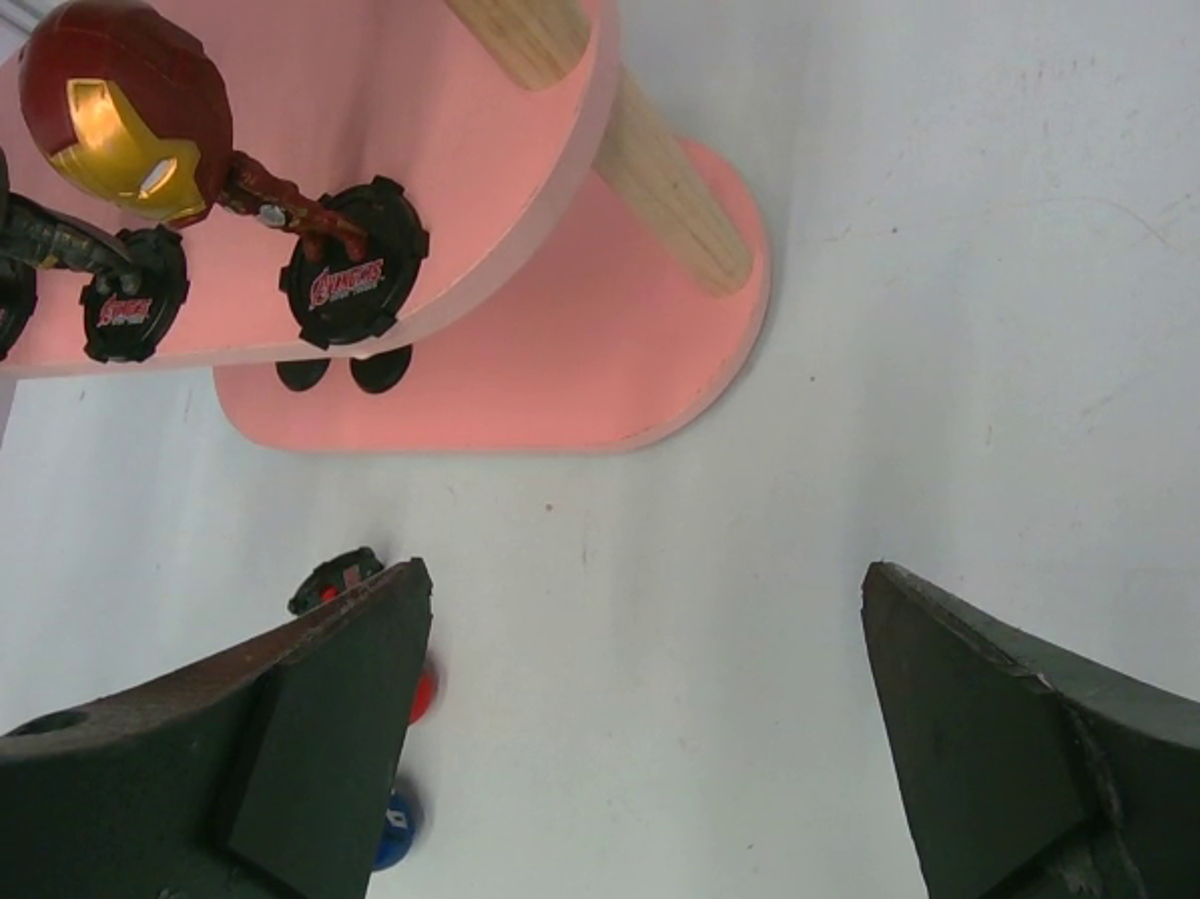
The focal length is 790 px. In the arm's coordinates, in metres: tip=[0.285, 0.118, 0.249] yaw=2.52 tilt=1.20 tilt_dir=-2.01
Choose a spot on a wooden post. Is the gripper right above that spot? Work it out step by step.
Wooden post: pixel (536, 39)
Where the gripper would land: (872, 647)
Gap right in the picture ≈ -0.042 m
Gap up in the picture ≈ 0.160 m
Picture right, in the arm's axes = (cos(yaw), sin(yaw)) = (cos(2.52), sin(2.52)) = (-0.813, 0.582)
Picture up, in the arm's axes = (-sin(yaw), cos(yaw)) = (-0.582, -0.813)
Move = gap right × picture right + gap up × picture up = -0.042 × (-0.813, 0.582) + 0.160 × (-0.582, -0.813) = (-0.059, -0.155) m
Target = tip + move = (0.285, 0.118) + (-0.059, -0.155) = (0.226, -0.037) m
Length of the move = √((-0.059)² + (-0.155)²) = 0.166 m
Lined up (within 0.02 m)? 0.166 ≥ 0.02, so no
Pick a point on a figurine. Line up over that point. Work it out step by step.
Figurine: pixel (127, 111)
Where the gripper would land: (872, 647)
Gap right in the picture ≈ -0.111 m
Gap up in the picture ≈ 0.110 m
Picture right, in the arm's axes = (cos(yaw), sin(yaw)) = (cos(2.52), sin(2.52)) = (-0.813, 0.582)
Picture up, in the arm's axes = (-sin(yaw), cos(yaw)) = (-0.582, -0.813)
Move = gap right × picture right + gap up × picture up = -0.111 × (-0.813, 0.582) + 0.110 × (-0.582, -0.813) = (0.026, -0.154) m
Target = tip + move = (0.285, 0.118) + (0.026, -0.154) = (0.311, -0.036) m
Length of the move = √(0.026² + (-0.154)²) = 0.156 m
Lined up before the move (within 0.02 m)? 0.156 ≥ 0.02, so no
